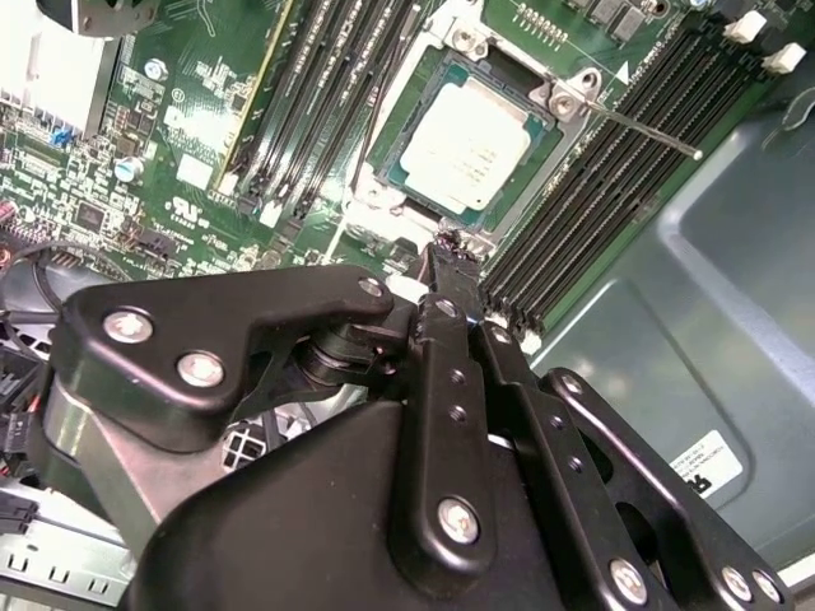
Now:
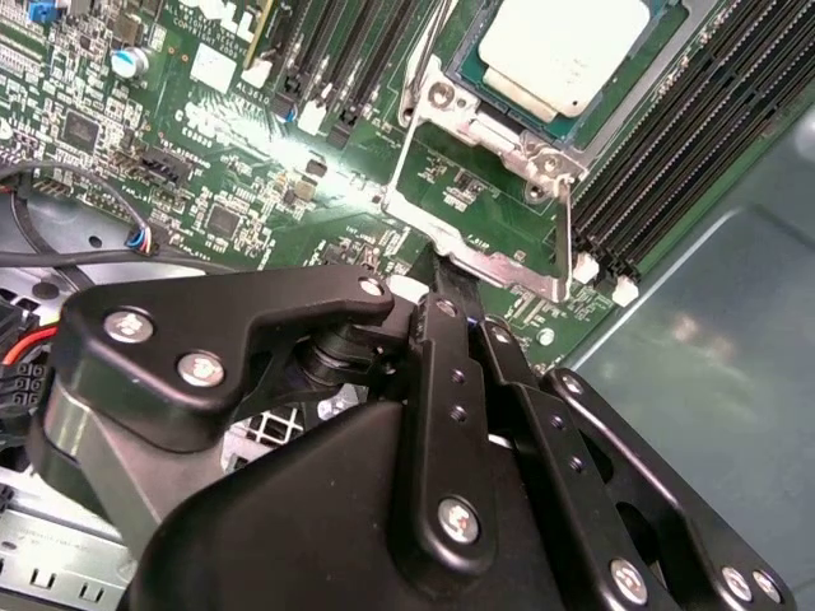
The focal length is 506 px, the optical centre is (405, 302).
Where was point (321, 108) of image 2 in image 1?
[278, 207]
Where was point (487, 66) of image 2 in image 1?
[407, 173]
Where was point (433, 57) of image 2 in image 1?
[366, 165]
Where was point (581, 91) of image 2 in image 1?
[482, 192]
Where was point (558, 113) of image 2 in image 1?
[467, 207]
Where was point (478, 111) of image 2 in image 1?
[403, 205]
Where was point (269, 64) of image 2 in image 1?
[236, 177]
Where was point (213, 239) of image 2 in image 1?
hidden
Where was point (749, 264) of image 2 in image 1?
[620, 326]
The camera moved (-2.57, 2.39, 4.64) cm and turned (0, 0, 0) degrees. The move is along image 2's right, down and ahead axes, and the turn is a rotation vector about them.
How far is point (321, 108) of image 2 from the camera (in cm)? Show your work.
Same point in image 1: (278, 207)
Lens distortion: small
Corrected for the turn = (278, 207) rotated by (0, 0, 0) degrees = (278, 207)
Disparity in y = 207 - 108 = 99 px
Pixels from centre = 207 - 302 = -95 px
Depth = (focal length × move down - pixels from centre × move ahead) / disparity = (506 × 2.39 - (-95) × 4.64) / 99 = (1209.34 - (-440.8)) / 99 = 1650.14 / 99 = 16.7 cm
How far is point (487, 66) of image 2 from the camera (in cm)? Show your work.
Same point in image 1: (407, 173)
Lens distortion: small
Corrected for the turn = (407, 173) rotated by (0, 0, 0) degrees = (407, 173)
Disparity in y = 173 - 66 = 107 px
Pixels from centre = 173 - 302 = -129 px
Depth = (focal length × move down - pixels from centre × move ahead) / disparity = (506 × 2.39 - (-129) × 4.64) / 107 = (1209.34 - (-598.56)) / 107 = 1807.9 / 107 = 16.9 cm
